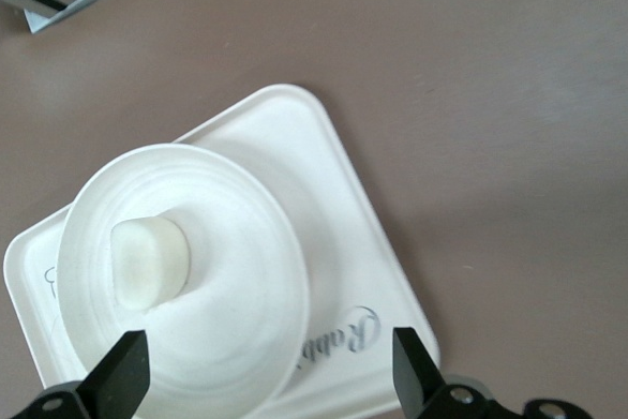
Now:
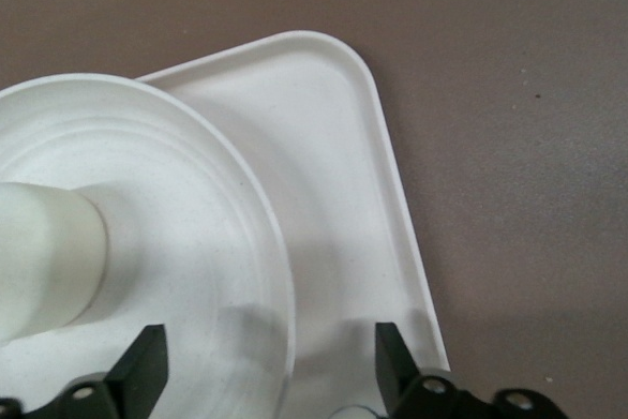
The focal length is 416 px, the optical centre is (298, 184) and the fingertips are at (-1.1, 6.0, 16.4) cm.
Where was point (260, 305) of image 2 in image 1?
[286, 260]
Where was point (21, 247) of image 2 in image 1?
[143, 255]
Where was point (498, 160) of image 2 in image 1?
[413, 138]
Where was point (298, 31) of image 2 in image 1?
[270, 86]
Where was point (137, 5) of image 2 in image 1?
[165, 87]
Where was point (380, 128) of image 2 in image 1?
[334, 137]
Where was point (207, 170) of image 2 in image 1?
[235, 186]
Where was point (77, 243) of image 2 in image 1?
[171, 246]
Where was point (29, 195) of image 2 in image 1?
[138, 225]
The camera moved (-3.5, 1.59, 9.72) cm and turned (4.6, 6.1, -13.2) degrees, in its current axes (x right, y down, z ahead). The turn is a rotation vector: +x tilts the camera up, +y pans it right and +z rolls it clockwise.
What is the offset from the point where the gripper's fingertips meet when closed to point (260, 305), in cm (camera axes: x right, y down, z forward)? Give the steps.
In image 1: (286, 260)
Lens distortion: small
Without the rotation = (286, 260) rotated by (-4.6, -6.1, 13.2) degrees = (220, 286)
Parallax in x = 220 − 260 = -40 px
Pixels from centre = 220 − 298 = -78 px
Depth = (focal length × move right − pixels from centre × move ahead) / parallax = (416 × (-3.5) − (-78) × 9.72) / (-40) = (-1456 − (-758.16)) / (-40) = -697.84 / (-40) = 17.4 cm
Right of the camera = (x − centre x) × depth / focal length = (260 − 298) × 17.4 / 416 = -1.6 cm
Down from the camera = (y − centre y) × depth / focal length = (305 − 184) × 17.4 / 416 = 5.1 cm
From the fingertips = (right, down, depth) − fingertips = (-1.6, 5.1, 17.4) − (-1.1, 6.0, 16.4) = (-0.5, -0.9, 1.0) cm
Is that point where the fingertips would close? maybe
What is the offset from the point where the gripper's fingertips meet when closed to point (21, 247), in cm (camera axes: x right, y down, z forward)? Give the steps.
In image 1: (143, 255)
Lens distortion: small
Without the rotation = (143, 255) rotated by (-4.6, -6.1, 13.2) degrees = (71, 249)
Parallax in x = 71 − 21 = 50 px
Pixels from centre = 71 − 298 = -227 px
Depth = (focal length × move right − pixels from centre × move ahead) / parallax = (416 × (-3.5) − (-227) × 9.72) / 50 = (-1456 − (-2206.44)) / 50 = 750.44 / 50 = 15.0 cm
Right of the camera = (x − centre x) × depth / focal length = (21 − 298) × 15.0 / 416 = -10.0 cm
Down from the camera = (y − centre y) × depth / focal length = (247 − 184) × 15.0 / 416 = 2.3 cm
From the fingertips = (right, down, depth) − fingertips = (-10.0, 2.3, 15.0) − (-1.1, 6.0, 16.4) = (-8.9, -3.7, -1.4) cm
Is that point where the fingertips would close? no
